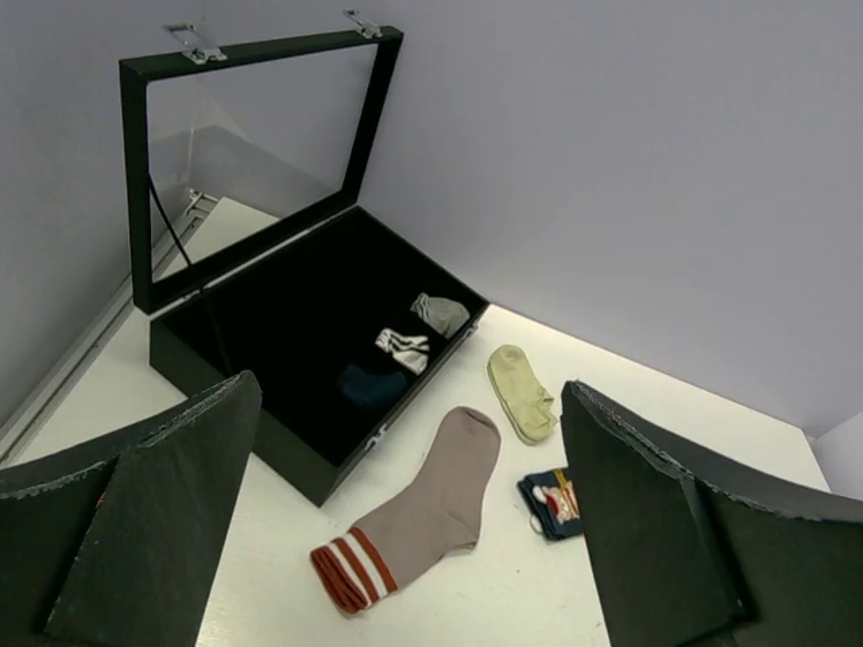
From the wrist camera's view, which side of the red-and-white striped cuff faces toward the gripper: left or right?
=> Right
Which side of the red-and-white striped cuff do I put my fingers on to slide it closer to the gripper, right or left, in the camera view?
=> Left
